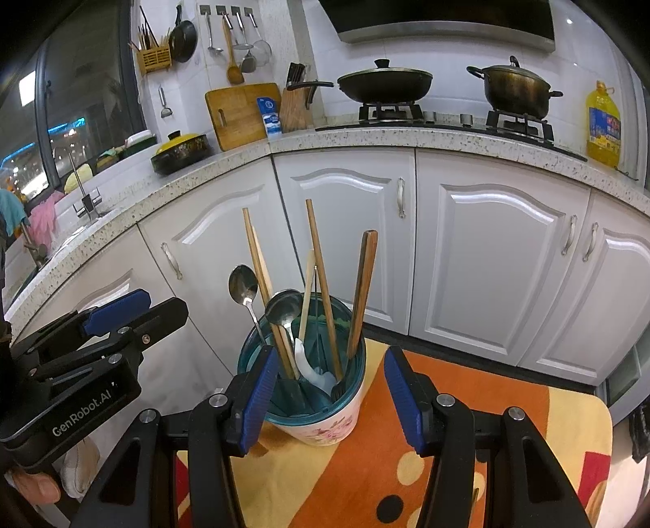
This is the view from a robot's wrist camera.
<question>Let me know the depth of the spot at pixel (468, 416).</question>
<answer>64 mm</answer>
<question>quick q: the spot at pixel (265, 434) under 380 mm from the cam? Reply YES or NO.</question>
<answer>YES</answer>
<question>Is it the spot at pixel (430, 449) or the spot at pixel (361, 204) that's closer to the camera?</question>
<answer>The spot at pixel (430, 449)</answer>
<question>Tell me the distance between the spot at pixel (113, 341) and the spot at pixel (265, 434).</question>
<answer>253 mm</answer>
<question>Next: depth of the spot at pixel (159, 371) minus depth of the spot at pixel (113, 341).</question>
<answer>473 mm</answer>
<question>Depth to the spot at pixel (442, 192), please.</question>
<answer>521 mm</answer>
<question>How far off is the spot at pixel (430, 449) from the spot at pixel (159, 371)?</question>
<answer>722 mm</answer>
